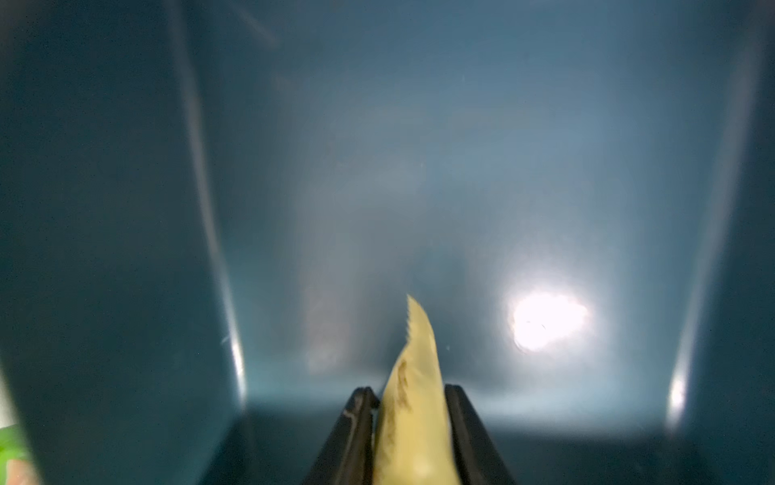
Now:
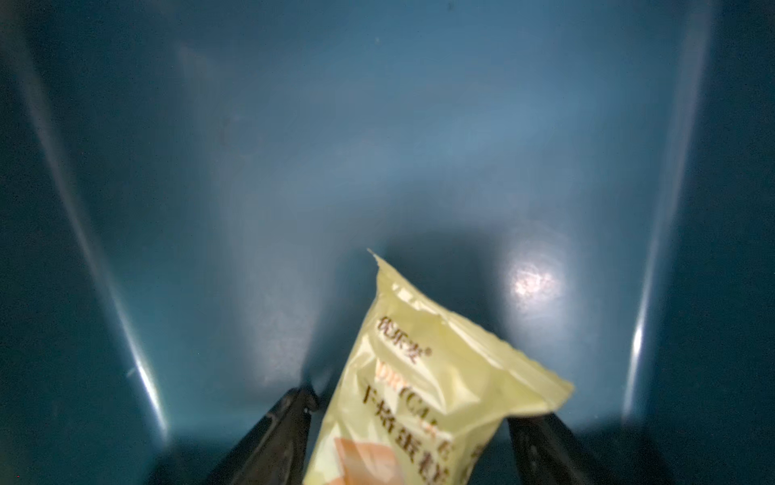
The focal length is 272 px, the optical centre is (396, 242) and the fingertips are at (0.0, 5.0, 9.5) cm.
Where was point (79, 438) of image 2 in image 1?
[192, 384]
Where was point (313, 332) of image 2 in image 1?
[359, 325]
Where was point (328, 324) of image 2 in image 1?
[376, 318]
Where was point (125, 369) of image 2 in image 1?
[222, 336]
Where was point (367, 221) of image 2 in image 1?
[417, 231]
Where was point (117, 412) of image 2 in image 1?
[215, 370]
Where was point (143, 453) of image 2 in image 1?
[226, 409]
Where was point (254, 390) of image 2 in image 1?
[309, 368]
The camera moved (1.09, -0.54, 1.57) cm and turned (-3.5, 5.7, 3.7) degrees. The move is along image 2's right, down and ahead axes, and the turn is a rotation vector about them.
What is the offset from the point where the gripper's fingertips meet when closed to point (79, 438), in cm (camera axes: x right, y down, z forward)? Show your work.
In image 1: (192, 384)
Lens distortion: small
Without the rotation = (192, 384) rotated by (3.5, -5.7, -3.7) degrees = (164, 388)
Shift in x = 164 − 79 = 85 px
Pixels from centre = 164 − 396 = -232 px
Depth = (focal length × move right − pixels from centre × move ahead) ÷ shift = (272 × 1.09 − (-232) × 1.57) ÷ 85 = (296.48 − (-364.24)) ÷ 85 = 660.72 ÷ 85 = 7.8 cm
Right of the camera ≈ -9.1 cm
Down from the camera ≈ 5.2 cm
From the fingertips = (right, down, depth) − fingertips = (-9.1, 5.2, 7.8) − (0.0, 5.0, 9.5) = (-9.1, 0.2, -1.7) cm
Would the fingertips close on that exact spot? no
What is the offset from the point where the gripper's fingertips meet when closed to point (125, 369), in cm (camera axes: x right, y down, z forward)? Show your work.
In image 1: (222, 336)
Lens distortion: small
Without the rotation = (222, 336) rotated by (3.5, -5.7, -3.7) degrees = (192, 336)
Shift in x = 192 − 125 = 67 px
Pixels from centre = 192 − 396 = -204 px
Depth = (focal length × move right − pixels from centre × move ahead) ÷ shift = (272 × 1.09 − (-204) × 1.57) ÷ 67 = (296.48 − (-320.28)) ÷ 67 = 616.76 ÷ 67 = 9.2 cm
Right of the camera ≈ -9.2 cm
Down from the camera ≈ 4.0 cm
From the fingertips = (right, down, depth) − fingertips = (-9.2, 4.0, 9.2) − (0.0, 5.0, 9.5) = (-9.2, -1.0, -0.3) cm
Would the fingertips close on that exact spot? no
